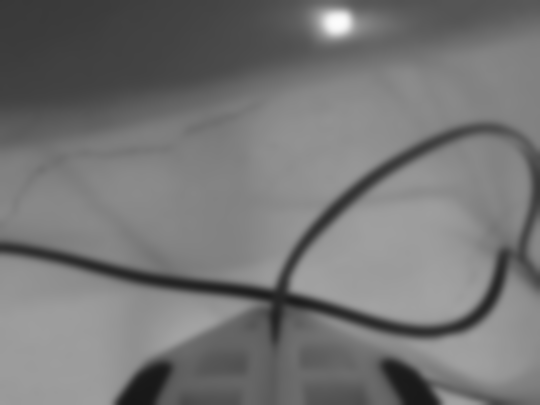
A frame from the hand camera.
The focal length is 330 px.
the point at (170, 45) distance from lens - 97 mm
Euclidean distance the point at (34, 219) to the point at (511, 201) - 168 mm
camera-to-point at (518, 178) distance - 128 mm
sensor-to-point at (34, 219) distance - 98 mm
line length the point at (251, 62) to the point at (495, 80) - 89 mm
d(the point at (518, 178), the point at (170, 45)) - 135 mm
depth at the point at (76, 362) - 107 mm
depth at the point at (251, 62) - 102 mm
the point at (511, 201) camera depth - 129 mm
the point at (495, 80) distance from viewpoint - 119 mm
